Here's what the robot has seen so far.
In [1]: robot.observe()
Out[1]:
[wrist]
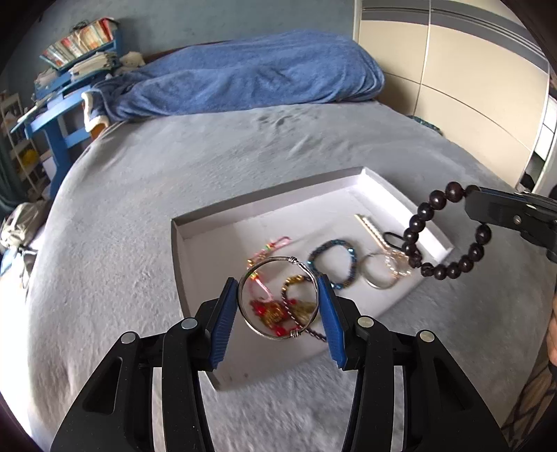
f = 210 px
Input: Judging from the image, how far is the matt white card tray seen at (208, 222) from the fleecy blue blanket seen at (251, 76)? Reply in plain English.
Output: I'd say 0.762 metres.
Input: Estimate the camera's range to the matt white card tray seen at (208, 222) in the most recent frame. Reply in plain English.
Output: The camera is 0.250 metres from the matt white card tray seen at (208, 222) in the most recent frame.
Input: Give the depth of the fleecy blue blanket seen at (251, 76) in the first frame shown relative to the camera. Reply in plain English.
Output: Estimated at 0.703 metres.
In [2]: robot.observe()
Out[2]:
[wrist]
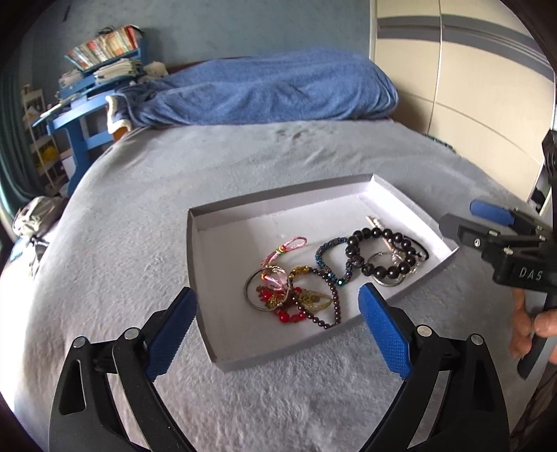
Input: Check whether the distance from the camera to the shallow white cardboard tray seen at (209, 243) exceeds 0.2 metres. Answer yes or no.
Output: Yes
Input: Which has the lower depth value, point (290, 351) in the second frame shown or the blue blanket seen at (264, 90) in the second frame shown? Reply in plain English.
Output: Point (290, 351) in the second frame shown.
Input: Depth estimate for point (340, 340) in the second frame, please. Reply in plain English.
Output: Depth: 0.163 metres.
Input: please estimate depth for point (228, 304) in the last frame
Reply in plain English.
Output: Somewhere near 0.190 metres.
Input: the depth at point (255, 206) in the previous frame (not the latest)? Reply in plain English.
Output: It's 0.267 metres away.
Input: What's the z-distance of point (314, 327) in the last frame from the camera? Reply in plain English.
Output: Maybe 0.173 metres.
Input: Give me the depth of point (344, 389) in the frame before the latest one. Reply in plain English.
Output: 0.137 metres from the camera.
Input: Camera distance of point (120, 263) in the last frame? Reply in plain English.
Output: Its depth is about 0.221 metres.
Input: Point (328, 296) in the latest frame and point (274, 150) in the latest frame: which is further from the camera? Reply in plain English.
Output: Point (274, 150) in the latest frame is further.
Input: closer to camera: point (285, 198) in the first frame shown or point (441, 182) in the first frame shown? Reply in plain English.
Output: It's point (285, 198) in the first frame shown.
